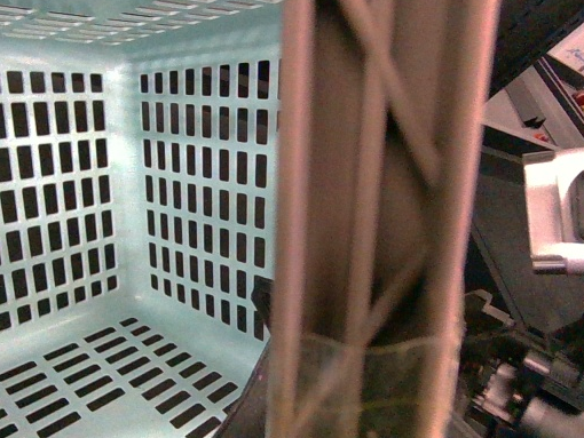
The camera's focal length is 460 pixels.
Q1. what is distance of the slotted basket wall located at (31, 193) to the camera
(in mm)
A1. 289 millimetres

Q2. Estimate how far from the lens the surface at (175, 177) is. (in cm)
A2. 32.1 centimetres

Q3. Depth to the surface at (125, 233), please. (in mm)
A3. 352 millimetres

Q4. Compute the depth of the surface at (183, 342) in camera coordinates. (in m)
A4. 0.330 metres

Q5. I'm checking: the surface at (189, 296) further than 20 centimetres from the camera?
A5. yes

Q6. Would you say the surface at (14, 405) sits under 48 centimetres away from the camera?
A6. yes

